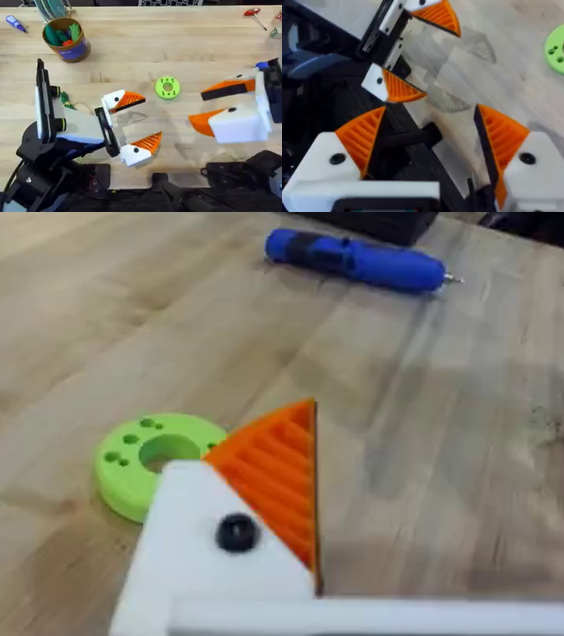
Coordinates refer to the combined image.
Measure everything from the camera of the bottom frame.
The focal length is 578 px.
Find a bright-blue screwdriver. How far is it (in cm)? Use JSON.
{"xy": [353, 258], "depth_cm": 65.5}
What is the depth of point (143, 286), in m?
0.589
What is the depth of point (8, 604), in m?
0.295
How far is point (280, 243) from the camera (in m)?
0.662
